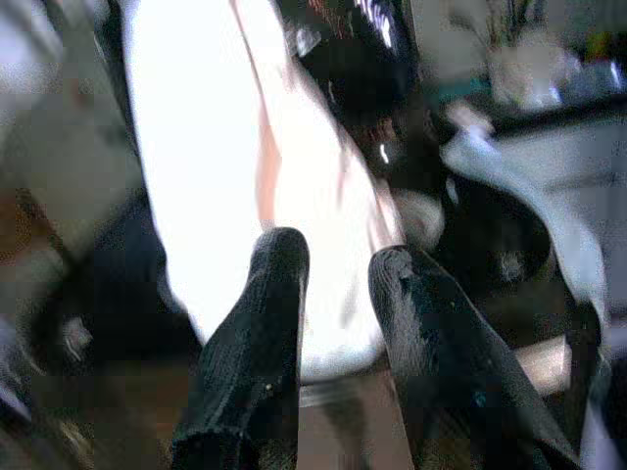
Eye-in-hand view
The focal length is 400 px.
depth of the spot at pixel [412, 38] relative to the spot at pixel [593, 374], how much more
In cm, please. Round it. -> 26
Please report how much more distance separates the camera from the spot at pixel [56, 425] than from the spot at pixel [432, 263]. In cm, please. Round it. -> 33
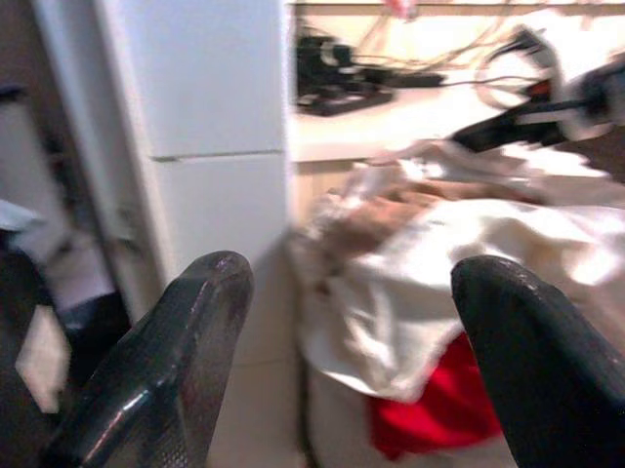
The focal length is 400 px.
depth of the spot at pixel [136, 210] relative to the spot at pixel [558, 272], how much more
In cm, please. Round it. -> 10
Please report how much more distance separates the camera from the spot at pixel [256, 144] than from the spot at pixel [181, 407]. In cm, please. Round it. -> 31
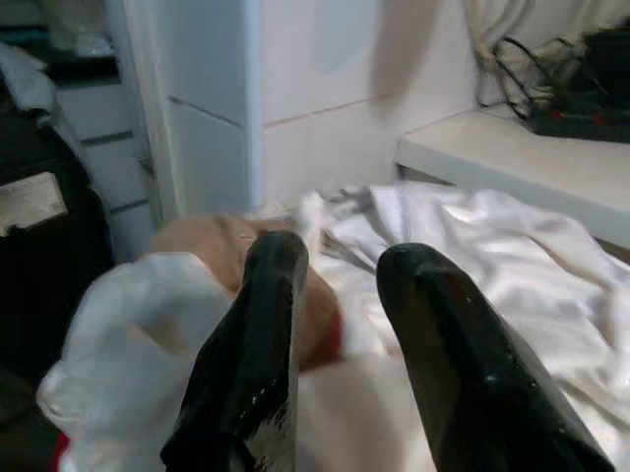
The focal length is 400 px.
depth of the spot at pixel [287, 97] relative to the spot at pixel [392, 237], how much more
In cm, please. Round it. -> 9
Please report how much more distance separates the camera from the spot at pixel [328, 52] than from the spot at pixel [517, 293]. In cm, please. Round it. -> 14
